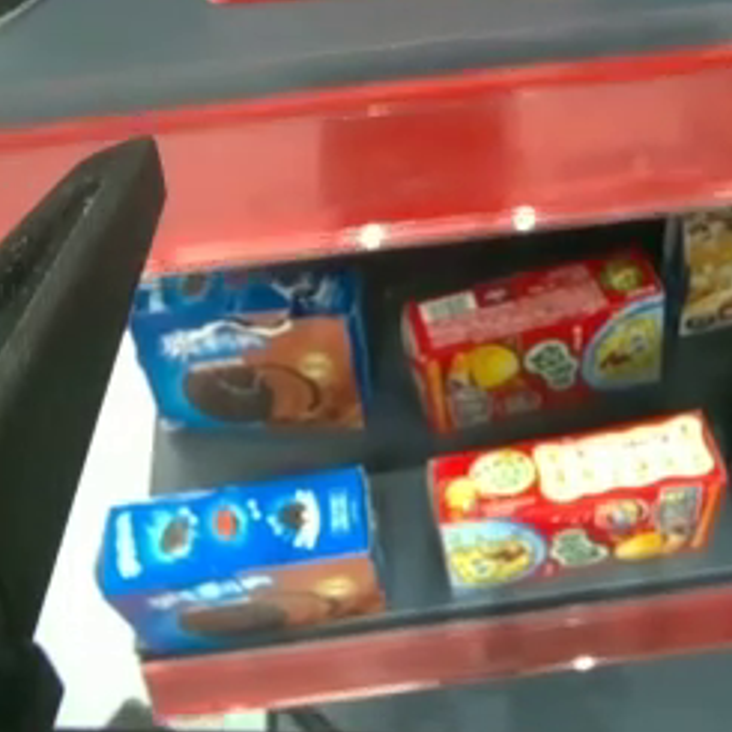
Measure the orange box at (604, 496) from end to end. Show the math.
Actual span ≈ 14.5 cm
Endpoints: (440, 526), (725, 475)
Apparent span = √((725 - 440)² + (526 - 475)²) = 290 px
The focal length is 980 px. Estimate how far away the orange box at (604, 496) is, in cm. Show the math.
Depth = focal length × actual span / apparent span = 980 × 14.5 / 290 = 49.0 cm
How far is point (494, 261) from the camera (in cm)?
58.7
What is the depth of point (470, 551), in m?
0.49
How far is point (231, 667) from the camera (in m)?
0.52
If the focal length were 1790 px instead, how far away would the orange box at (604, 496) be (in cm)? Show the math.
Depth = focal length × actual span / apparent span = 1790 × 14.5 / 290 = 89.5 cm
